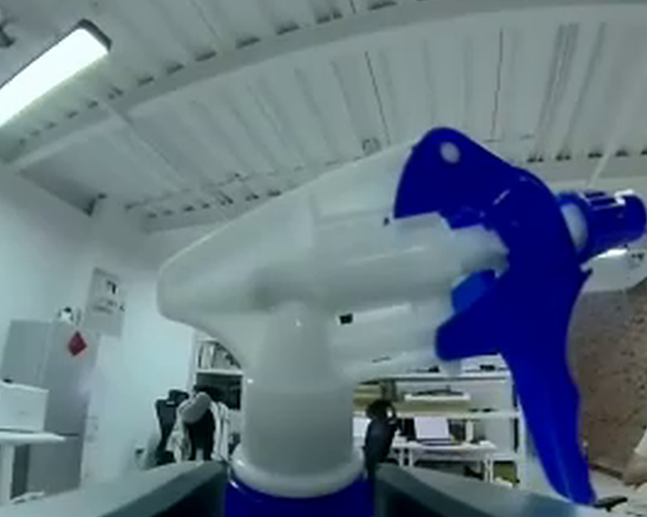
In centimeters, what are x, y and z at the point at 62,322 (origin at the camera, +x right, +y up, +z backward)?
(-186.3, -43.9, -227.7)

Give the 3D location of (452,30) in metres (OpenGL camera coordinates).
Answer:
(0.605, 1.067, -1.561)

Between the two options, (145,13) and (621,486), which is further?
(621,486)

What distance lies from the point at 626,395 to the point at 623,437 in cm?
51.0

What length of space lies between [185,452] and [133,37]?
2.85 m

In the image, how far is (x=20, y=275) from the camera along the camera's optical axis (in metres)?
2.43

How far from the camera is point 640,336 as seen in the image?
3.46 metres

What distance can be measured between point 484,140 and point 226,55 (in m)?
1.77

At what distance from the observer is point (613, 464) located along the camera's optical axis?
3578 mm

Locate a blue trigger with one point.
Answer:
(510, 305)

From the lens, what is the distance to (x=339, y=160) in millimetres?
2759

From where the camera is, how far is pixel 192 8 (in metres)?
1.62

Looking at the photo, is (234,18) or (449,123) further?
(449,123)

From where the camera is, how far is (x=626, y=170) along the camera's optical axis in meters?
2.36

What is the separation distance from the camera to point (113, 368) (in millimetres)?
3150

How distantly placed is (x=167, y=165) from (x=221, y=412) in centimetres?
188.8

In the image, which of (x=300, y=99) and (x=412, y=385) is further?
(x=412, y=385)

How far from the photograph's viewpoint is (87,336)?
2.48 meters
